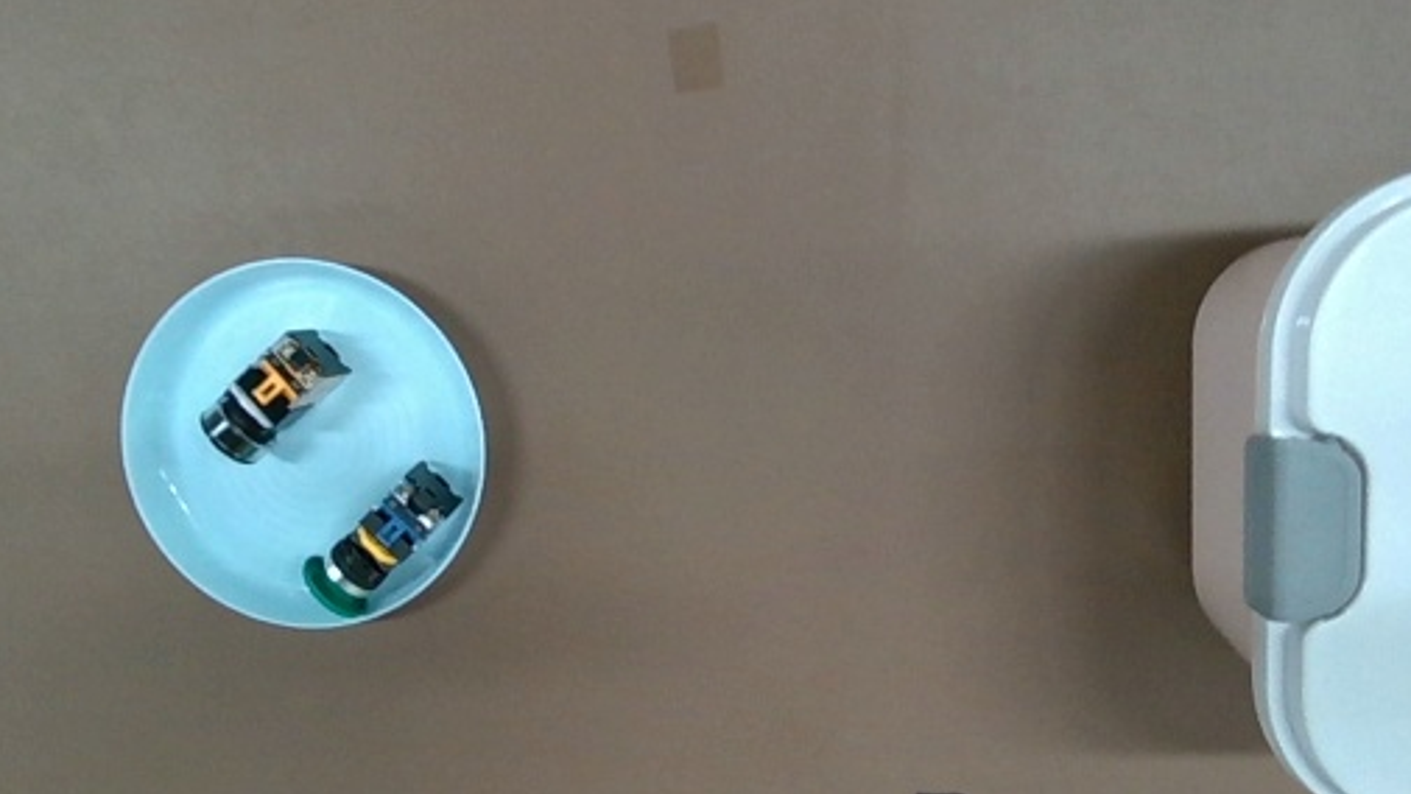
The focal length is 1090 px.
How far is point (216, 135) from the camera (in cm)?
53.5
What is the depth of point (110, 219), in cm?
54.5
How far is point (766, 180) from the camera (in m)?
0.518
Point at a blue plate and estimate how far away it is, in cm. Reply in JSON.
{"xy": [233, 524], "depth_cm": 55.8}
